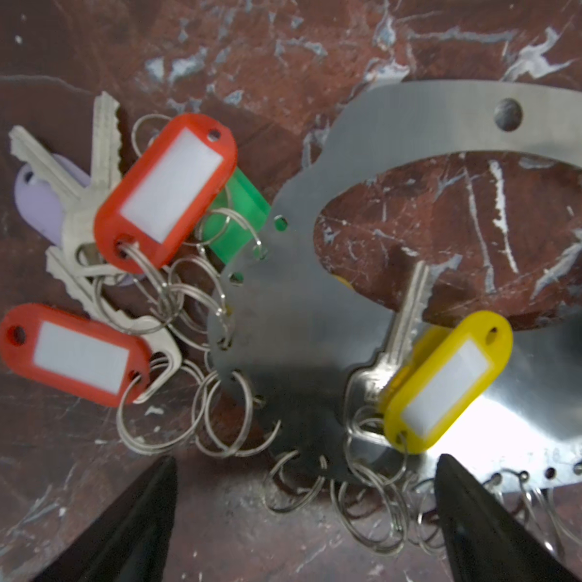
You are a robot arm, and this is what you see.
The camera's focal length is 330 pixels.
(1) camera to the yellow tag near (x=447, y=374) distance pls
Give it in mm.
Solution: 96 mm.
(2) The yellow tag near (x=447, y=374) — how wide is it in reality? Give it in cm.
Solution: 2.2 cm.
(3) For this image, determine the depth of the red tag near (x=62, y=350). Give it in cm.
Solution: 10.1 cm.
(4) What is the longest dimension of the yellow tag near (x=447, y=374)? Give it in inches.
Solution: 1.9 in.
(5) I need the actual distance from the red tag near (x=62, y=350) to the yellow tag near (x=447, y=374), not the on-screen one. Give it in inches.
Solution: 4.6 in.
